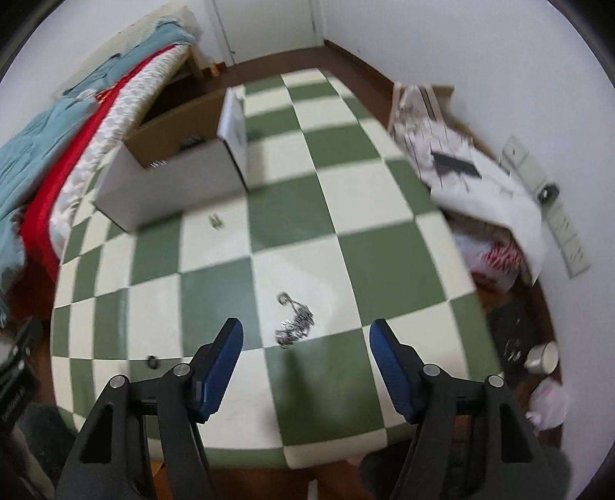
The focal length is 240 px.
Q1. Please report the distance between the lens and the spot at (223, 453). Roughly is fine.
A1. 13 cm

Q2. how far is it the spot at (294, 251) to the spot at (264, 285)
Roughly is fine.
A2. 4 cm

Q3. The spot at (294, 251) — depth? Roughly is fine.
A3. 20 cm

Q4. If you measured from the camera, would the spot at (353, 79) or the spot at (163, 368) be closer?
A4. the spot at (163, 368)

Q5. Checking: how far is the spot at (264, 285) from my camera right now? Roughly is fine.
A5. 19 cm

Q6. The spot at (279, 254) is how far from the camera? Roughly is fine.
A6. 20 cm

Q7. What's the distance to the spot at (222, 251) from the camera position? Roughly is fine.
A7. 21 cm

